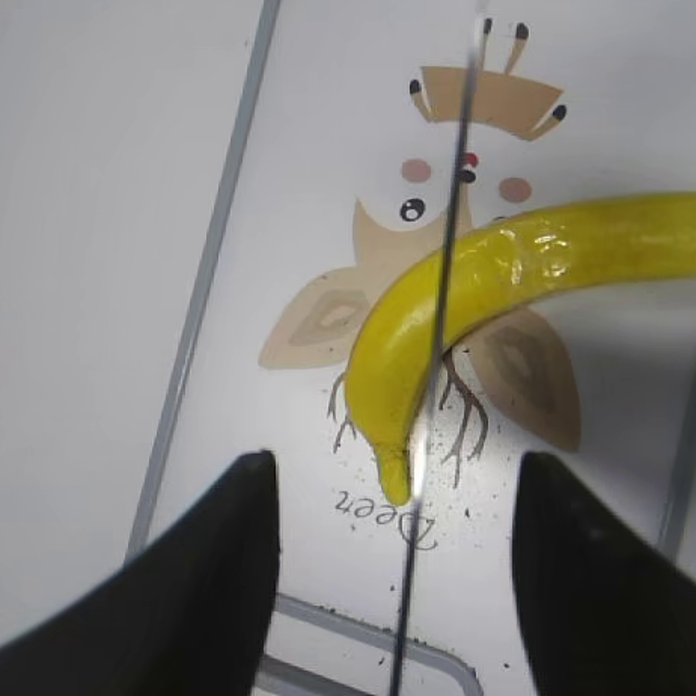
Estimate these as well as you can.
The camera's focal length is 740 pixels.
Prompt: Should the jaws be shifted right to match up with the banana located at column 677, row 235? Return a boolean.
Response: true

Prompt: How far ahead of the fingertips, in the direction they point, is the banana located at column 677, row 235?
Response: Estimated 0.158 m.

